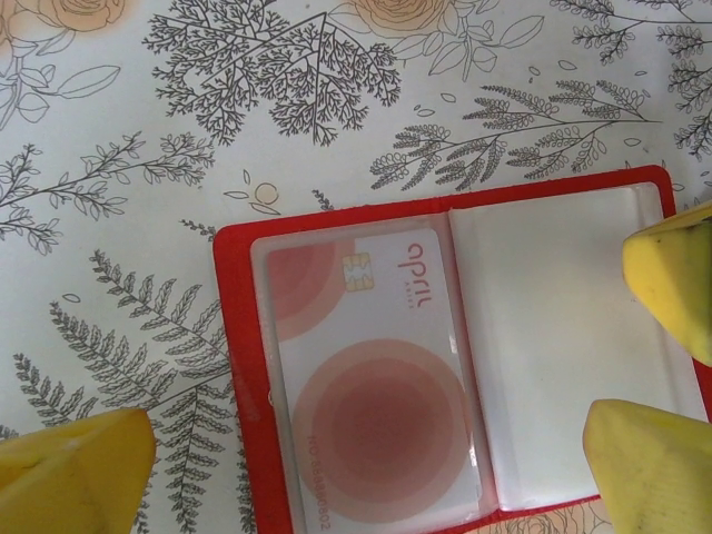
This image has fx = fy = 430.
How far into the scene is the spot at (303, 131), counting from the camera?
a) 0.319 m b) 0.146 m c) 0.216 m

b

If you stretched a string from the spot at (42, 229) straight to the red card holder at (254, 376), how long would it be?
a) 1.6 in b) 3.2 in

b

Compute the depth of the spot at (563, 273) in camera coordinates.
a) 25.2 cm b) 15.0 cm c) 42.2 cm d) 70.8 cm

b

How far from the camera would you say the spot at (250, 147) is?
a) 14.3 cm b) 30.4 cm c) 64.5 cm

a

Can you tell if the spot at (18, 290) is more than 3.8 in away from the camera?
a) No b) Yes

b

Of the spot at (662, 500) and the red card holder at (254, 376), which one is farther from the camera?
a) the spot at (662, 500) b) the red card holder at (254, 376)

b

